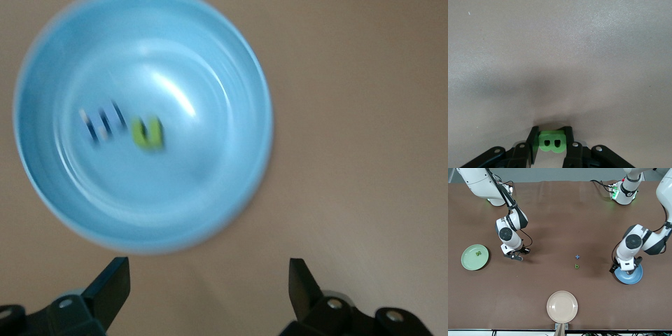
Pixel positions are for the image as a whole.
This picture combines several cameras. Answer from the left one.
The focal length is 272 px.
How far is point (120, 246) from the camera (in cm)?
21.3
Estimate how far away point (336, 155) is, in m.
0.230
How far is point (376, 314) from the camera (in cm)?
9.7
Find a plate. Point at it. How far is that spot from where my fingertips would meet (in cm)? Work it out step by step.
Where the fingertips would meet: pixel (209, 273), depth ≈ 16.4 cm
Plate: pixel (209, 204), depth ≈ 21.9 cm
Ahead = object depth - fingertip depth = 21.9 - 16.4 = 5.5 cm
Right of the fingertips ≈ -0.3 cm
Down from the fingertips ≈ -3.6 cm
Distance = √(ahead² + right² + down²) = √(5.5² + (-0.3)² + (-3.6)²) = 6.6 cm
